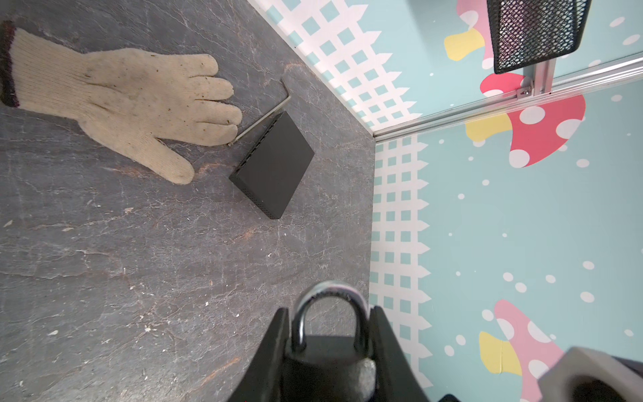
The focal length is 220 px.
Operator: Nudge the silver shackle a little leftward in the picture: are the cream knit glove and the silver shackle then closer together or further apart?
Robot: closer together
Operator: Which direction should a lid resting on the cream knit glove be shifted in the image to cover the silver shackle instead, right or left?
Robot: right
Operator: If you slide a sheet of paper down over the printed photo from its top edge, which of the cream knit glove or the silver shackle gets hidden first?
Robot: the cream knit glove
